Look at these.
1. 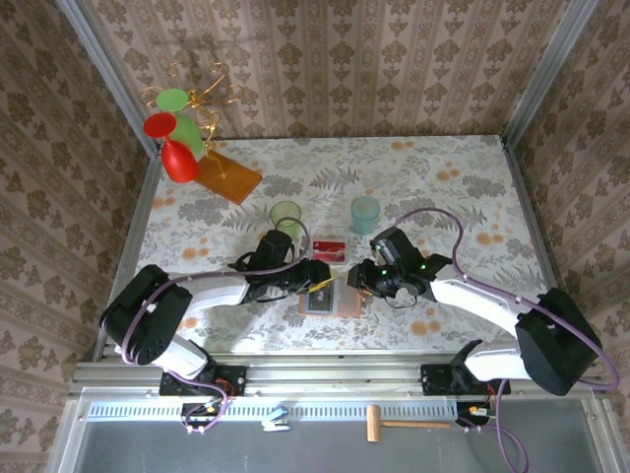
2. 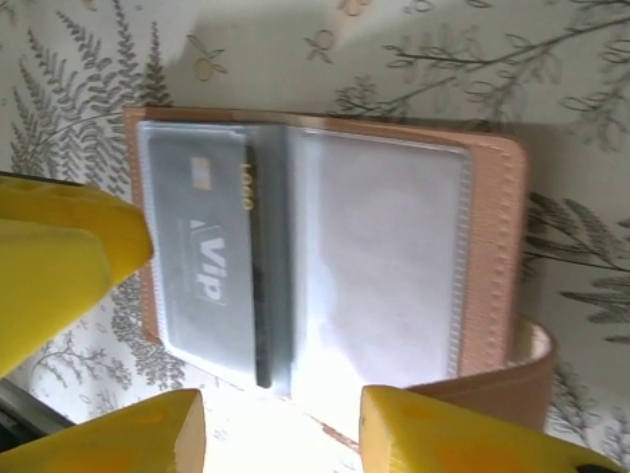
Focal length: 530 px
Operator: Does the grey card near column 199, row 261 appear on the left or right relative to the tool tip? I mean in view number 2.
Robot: left
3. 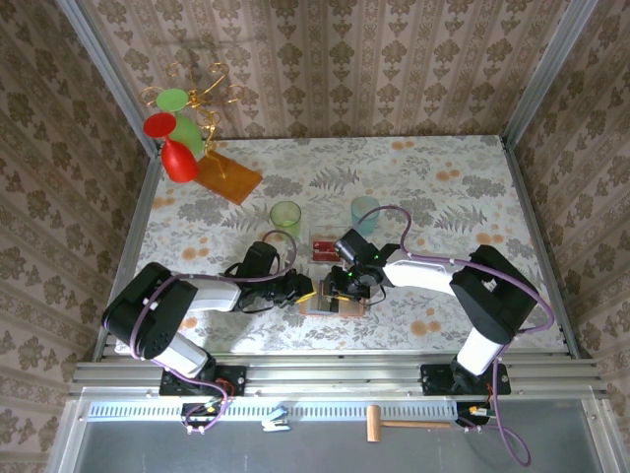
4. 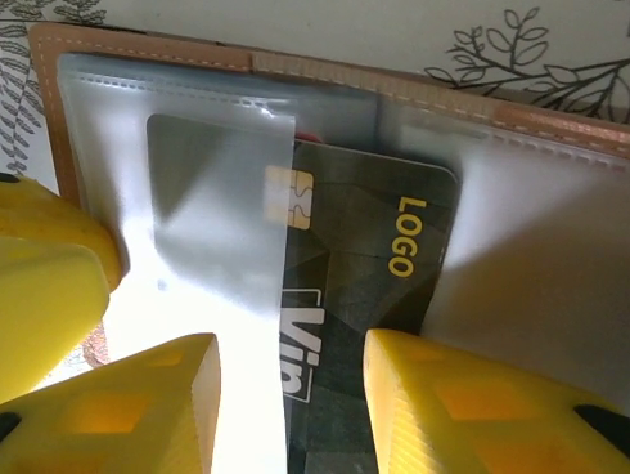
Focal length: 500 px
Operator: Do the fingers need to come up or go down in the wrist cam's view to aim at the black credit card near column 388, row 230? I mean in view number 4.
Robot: up
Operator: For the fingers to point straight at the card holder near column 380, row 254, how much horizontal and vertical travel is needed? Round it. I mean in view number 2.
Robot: 1 inch right and 0 inches up
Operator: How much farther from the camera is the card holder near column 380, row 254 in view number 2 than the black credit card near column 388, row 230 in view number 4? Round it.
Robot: 2 inches
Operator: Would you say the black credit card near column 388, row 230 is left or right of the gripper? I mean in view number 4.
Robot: right
